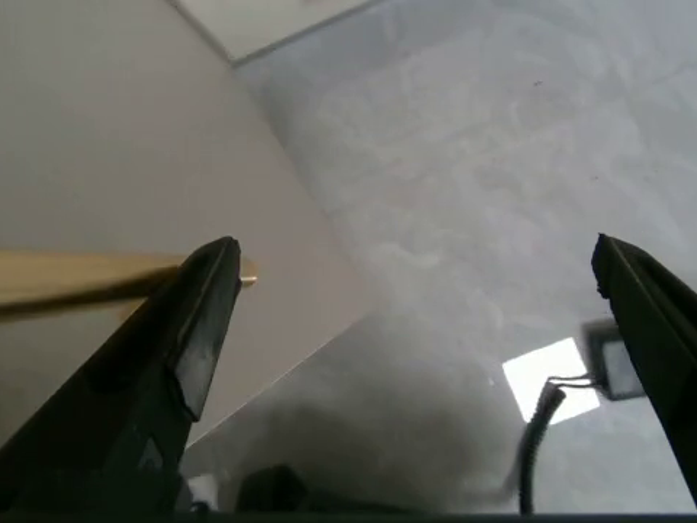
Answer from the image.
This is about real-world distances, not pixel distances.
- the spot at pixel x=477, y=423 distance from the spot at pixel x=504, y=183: 14.3 inches
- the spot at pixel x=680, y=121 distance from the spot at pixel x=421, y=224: 16.1 inches
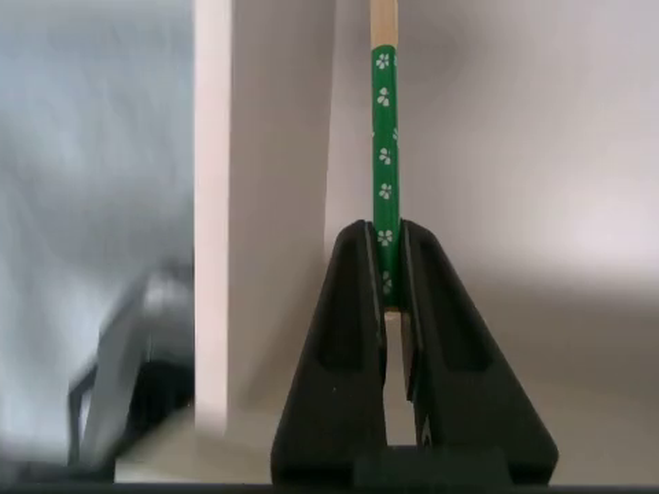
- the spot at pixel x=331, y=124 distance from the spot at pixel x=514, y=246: 6.3 inches
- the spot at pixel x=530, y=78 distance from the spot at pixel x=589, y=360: 8.1 inches
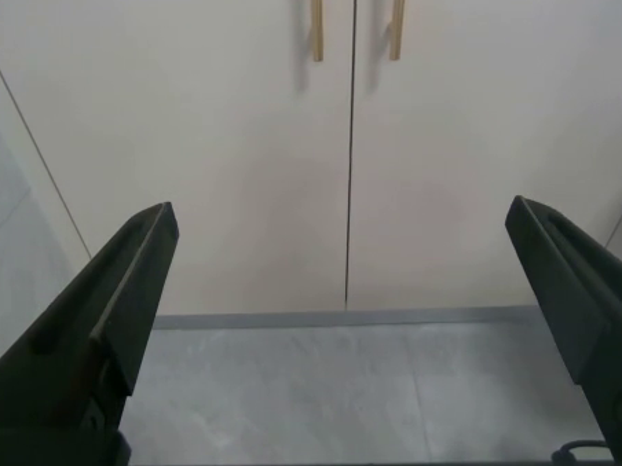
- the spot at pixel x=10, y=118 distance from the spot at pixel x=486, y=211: 24.6 inches
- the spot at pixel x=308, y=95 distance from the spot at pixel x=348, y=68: 2.1 inches
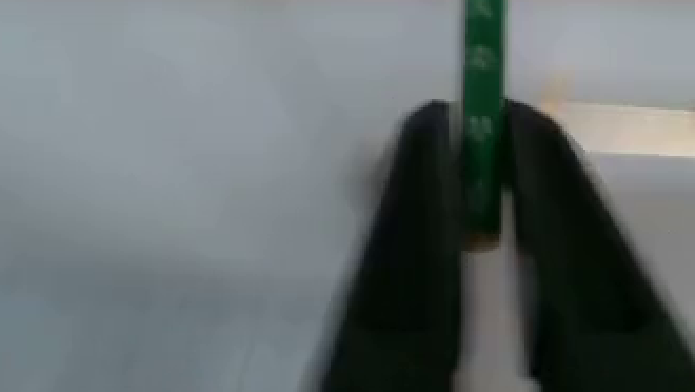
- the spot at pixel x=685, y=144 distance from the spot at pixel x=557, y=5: 5.4 inches
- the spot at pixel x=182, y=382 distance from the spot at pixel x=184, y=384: 0.2 inches
